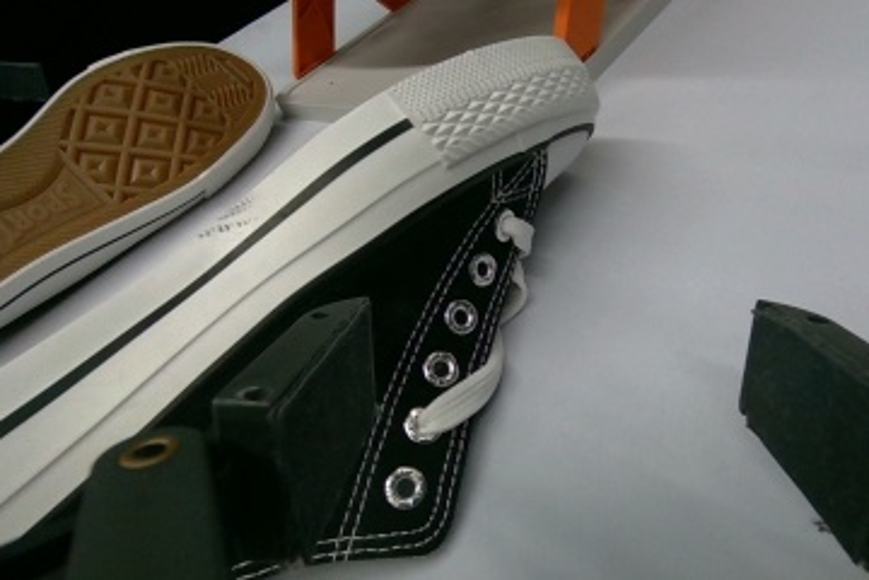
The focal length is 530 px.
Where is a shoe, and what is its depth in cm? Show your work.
Position in the image: (150, 129)
Edges: (58, 90), (150, 232)
Span in the image = sqrt((150 - 58)^2 + (232 - 90)^2) = 169 px
Real span ≈ 9.2 cm
Depth = focal length * real span / span in the image = 530 * 9.2 / 169 = 28.9 cm
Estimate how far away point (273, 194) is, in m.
0.133
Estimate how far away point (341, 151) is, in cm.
13.4
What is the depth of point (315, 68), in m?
0.399
